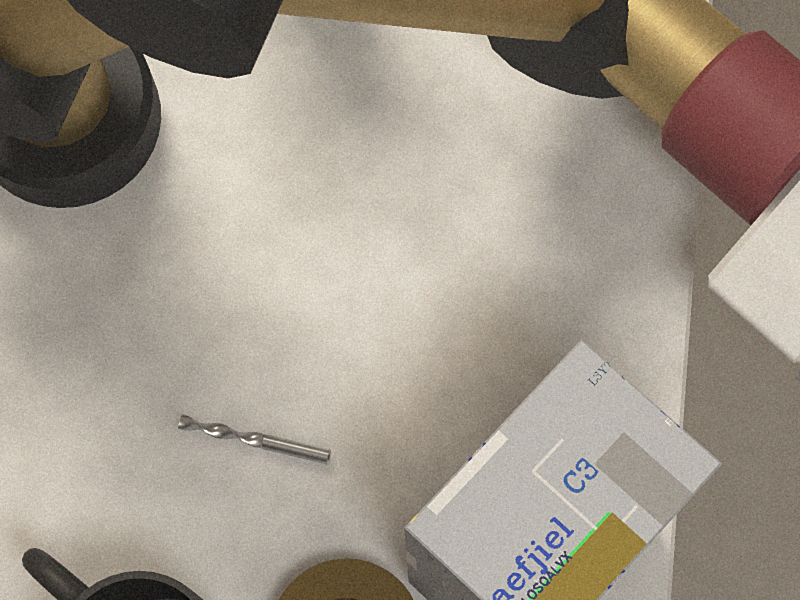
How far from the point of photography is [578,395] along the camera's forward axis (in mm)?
626

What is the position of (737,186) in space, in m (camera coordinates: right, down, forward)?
(0.138, -0.046, 0.721)

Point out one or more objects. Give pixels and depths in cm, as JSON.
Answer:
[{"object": "box", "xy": [558, 493], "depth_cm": 61.7}]

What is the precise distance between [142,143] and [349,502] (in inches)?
7.48

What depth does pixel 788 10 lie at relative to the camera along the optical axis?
5.537 feet

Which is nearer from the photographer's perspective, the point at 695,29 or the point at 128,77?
the point at 695,29

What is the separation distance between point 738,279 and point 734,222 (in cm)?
92.7

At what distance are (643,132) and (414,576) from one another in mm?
245

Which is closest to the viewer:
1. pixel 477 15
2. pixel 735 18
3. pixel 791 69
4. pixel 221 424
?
pixel 477 15

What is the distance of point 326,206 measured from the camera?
829mm

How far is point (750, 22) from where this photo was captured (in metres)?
1.685

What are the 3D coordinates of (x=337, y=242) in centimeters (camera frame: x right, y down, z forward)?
(-2.9, -2.7, 82.5)

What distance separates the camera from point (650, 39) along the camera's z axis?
73.2 centimetres

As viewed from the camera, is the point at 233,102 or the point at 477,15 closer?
the point at 477,15

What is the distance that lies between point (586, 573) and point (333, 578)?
183 mm

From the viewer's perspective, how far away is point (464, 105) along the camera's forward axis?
842 mm

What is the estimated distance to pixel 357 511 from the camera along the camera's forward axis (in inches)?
31.16

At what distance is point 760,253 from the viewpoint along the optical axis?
2.359 ft
